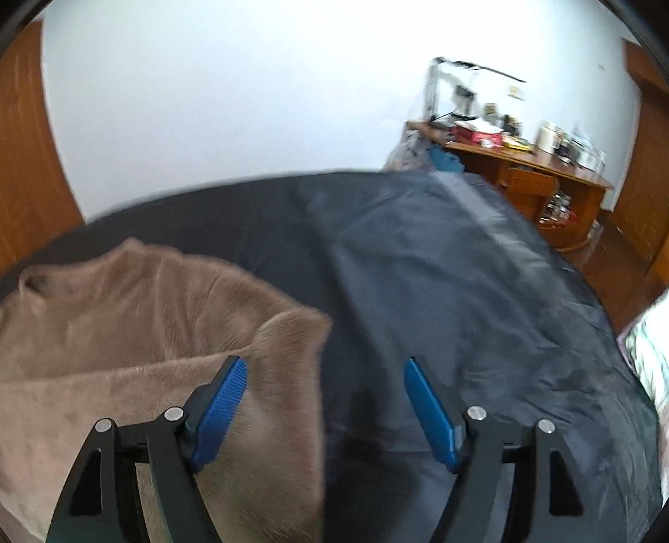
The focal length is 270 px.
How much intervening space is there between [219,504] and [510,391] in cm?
18.6

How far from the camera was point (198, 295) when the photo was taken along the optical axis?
0.600ft

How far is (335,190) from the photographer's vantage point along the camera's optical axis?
1.097 ft

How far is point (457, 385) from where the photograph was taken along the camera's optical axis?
0.473 feet

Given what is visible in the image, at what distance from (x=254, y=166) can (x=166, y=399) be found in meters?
1.493

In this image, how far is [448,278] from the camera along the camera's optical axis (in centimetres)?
21.5

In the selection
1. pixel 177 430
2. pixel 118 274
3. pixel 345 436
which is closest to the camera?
pixel 177 430

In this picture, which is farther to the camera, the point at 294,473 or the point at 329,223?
the point at 329,223

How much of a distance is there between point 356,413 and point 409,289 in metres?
0.108

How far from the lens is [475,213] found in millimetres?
300

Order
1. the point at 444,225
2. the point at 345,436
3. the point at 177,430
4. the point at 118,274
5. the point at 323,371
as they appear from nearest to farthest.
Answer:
the point at 177,430 → the point at 345,436 → the point at 323,371 → the point at 118,274 → the point at 444,225

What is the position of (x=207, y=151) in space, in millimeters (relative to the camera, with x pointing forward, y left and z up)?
(1269, 708, 691)

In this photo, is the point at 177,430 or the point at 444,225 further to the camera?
the point at 444,225

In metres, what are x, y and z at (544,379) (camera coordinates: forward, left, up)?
(0.136, -0.154, -0.075)

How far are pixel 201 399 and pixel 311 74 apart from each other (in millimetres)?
1480

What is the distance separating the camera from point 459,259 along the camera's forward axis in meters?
0.234

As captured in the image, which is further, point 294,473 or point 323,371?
point 323,371

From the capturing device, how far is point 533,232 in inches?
10.78

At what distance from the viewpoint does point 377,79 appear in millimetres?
1161

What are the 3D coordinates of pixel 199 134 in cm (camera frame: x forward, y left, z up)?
(119.0, 73.0, 77.1)

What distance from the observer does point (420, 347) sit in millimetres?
166

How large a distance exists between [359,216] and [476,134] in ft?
4.047

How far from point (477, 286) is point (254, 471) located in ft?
0.701
